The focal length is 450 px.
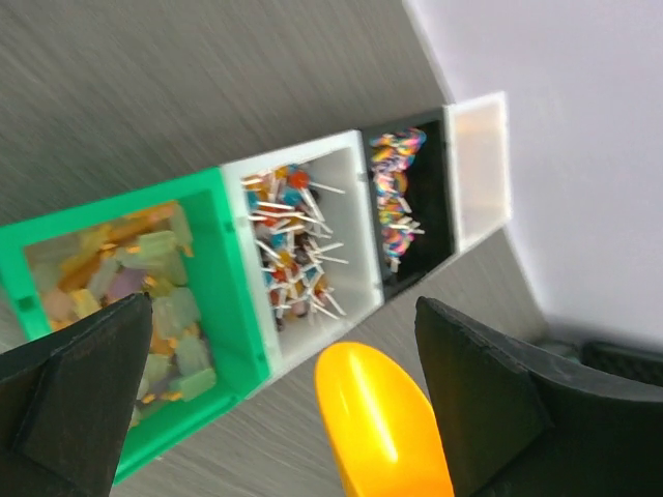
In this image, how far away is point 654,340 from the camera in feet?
2.575

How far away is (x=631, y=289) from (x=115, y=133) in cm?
74.9

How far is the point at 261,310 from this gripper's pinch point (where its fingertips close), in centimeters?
13.4

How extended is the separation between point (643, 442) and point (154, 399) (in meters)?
0.291

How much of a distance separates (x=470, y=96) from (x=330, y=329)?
363 millimetres

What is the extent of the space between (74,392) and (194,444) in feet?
0.936

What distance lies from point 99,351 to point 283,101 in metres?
0.305

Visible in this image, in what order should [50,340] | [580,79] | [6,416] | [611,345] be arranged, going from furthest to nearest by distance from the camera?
[611,345], [580,79], [50,340], [6,416]

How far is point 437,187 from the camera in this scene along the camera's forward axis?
0.433 meters

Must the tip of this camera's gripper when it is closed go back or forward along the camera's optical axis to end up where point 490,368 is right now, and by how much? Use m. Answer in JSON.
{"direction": "back", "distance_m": 0.051}

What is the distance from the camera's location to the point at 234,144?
34.1cm

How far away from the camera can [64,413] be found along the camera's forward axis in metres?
0.087

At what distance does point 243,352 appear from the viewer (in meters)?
0.285

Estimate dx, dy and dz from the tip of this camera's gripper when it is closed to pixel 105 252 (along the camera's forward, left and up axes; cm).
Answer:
(10.3, 11.6, 1.7)

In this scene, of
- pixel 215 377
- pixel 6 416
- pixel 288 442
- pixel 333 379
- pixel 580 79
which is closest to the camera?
pixel 6 416

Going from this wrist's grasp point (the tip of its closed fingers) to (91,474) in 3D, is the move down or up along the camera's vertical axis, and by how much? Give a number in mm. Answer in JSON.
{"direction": "down", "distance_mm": 34}

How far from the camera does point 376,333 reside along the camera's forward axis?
49.7 centimetres

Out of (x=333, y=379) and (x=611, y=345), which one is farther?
(x=611, y=345)

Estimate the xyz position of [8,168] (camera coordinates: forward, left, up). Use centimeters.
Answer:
(23.4, 18.1, 4.5)

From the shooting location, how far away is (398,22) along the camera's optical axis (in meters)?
0.468

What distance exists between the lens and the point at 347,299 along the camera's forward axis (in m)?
0.381

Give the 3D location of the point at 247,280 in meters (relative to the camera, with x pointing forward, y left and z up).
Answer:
(0.268, 0.051, -0.019)

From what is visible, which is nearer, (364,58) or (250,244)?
(250,244)

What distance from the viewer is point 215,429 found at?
356 mm

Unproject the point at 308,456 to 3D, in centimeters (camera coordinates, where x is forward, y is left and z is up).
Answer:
(43.8, 2.3, -20.5)

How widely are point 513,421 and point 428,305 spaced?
0.055 meters

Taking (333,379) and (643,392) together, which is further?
(333,379)
